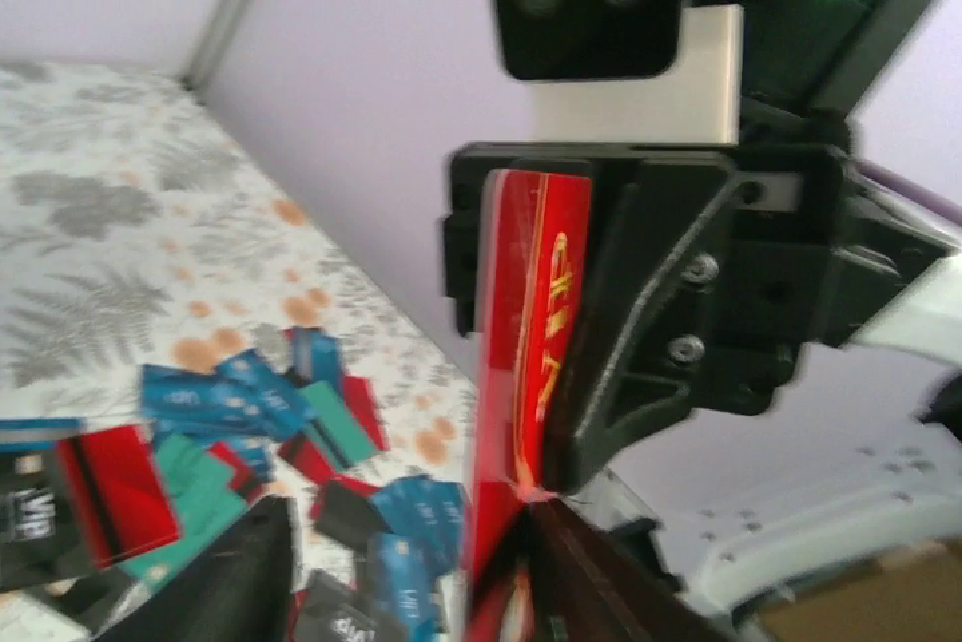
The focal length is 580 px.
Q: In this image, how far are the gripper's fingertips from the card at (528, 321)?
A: 39 millimetres
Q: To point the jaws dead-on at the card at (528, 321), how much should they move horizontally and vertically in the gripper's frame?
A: 17 millimetres right, 35 millimetres up
